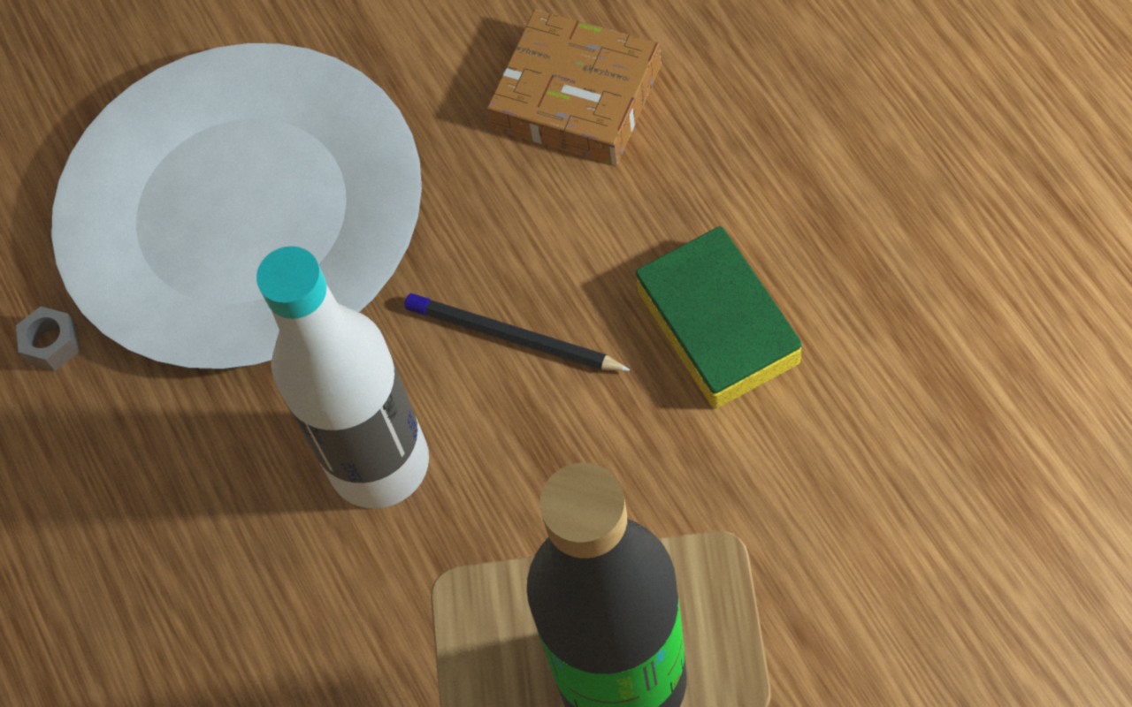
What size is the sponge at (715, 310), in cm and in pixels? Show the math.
Physical size: about 9.5 cm
Opposite edges: (676, 249), (762, 383)
Size in the image = sqrt((762 - 676)^2 + (383 - 249)^2) = 159 px
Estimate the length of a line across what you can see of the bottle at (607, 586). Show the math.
Physical size: about 5.9 cm
Opposite edges: (527, 596), (674, 579)
Size in the image = sqrt((674 - 527)^2 + (596 - 579)^2) = 148 px
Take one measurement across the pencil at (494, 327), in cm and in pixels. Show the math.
Physical size: about 14.2 cm
Opposite edges: (405, 300), (629, 369)
Size in the image = sqrt((629 - 405)^2 + (369 - 300)^2) = 234 px
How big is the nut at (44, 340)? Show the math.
Physical size: about 3.6 cm
Opposite edges: (23, 357), (72, 319)
Size in the image = sqrt((72 - 23)^2 + (357 - 319)^2) = 62 px
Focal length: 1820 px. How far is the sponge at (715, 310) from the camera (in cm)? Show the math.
Depth = focal length * physical size / size in the image = 1820 * 9.5 / 159 = 108.7 cm
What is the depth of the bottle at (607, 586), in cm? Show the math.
Depth = focal length * physical size / size in the image = 1820 * 5.9 / 148 = 72.6 cm
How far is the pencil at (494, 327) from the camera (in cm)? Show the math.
Depth = focal length * physical size / size in the image = 1820 * 14.2 / 234 = 110.4 cm
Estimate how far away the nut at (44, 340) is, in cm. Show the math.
Depth = focal length * physical size / size in the image = 1820 * 3.6 / 62 = 105.7 cm
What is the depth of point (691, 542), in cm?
87.5
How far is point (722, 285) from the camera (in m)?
1.06
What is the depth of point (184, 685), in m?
1.01
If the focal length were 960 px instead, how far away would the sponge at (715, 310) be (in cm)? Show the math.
Depth = focal length * physical size / size in the image = 960 * 9.5 / 159 = 57.4 cm
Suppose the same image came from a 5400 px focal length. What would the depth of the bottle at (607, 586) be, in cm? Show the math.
Depth = focal length * physical size / size in the image = 5400 * 5.9 / 148 = 215.3 cm
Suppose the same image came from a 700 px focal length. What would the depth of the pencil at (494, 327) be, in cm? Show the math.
Depth = focal length * physical size / size in the image = 700 * 14.2 / 234 = 42.5 cm
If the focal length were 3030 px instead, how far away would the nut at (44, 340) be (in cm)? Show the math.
Depth = focal length * physical size / size in the image = 3030 * 3.6 / 62 = 175.9 cm
